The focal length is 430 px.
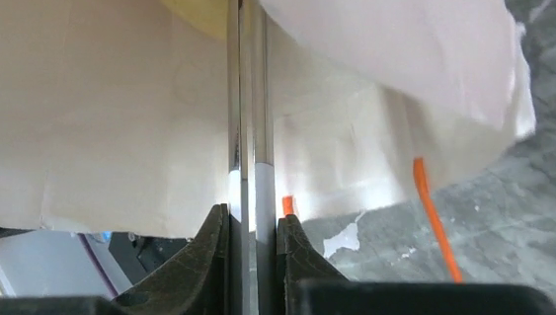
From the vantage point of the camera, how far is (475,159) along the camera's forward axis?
160 mm

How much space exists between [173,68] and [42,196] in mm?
69

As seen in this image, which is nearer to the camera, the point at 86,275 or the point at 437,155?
the point at 437,155

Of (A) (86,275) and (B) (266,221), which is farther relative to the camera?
(A) (86,275)

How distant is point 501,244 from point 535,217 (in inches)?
0.88

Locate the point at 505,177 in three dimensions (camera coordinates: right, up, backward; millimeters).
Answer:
(112, -10, -210)

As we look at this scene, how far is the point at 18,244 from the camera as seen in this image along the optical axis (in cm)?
68.8

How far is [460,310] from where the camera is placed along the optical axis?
33 millimetres

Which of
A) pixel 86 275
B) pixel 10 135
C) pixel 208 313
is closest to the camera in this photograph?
pixel 208 313

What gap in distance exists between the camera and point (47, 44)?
16.3cm

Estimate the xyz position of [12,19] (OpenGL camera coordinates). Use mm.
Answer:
(-99, 52, -160)

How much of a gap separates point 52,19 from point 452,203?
8.14 inches

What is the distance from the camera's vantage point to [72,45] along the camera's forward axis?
0.165 metres

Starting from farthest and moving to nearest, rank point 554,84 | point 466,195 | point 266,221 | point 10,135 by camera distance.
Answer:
1. point 466,195
2. point 554,84
3. point 10,135
4. point 266,221

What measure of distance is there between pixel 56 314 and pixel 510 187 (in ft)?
0.723

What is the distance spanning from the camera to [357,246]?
274 millimetres

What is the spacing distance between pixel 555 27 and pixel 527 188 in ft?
0.243

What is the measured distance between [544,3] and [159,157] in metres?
0.178

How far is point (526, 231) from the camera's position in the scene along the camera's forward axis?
0.209m

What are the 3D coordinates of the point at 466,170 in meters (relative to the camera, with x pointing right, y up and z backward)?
(0.072, -0.005, -0.163)

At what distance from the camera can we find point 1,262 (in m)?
0.767

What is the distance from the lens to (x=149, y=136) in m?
0.169

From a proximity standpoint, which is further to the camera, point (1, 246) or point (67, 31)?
point (1, 246)
